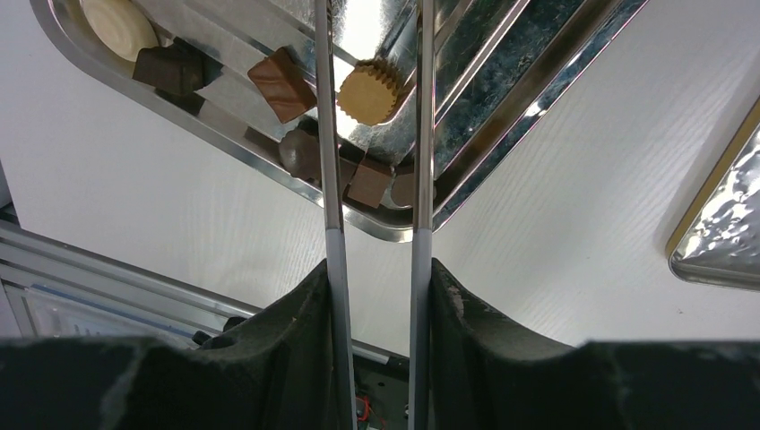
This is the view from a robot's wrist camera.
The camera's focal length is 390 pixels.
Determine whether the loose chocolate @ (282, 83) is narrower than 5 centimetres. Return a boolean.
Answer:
true
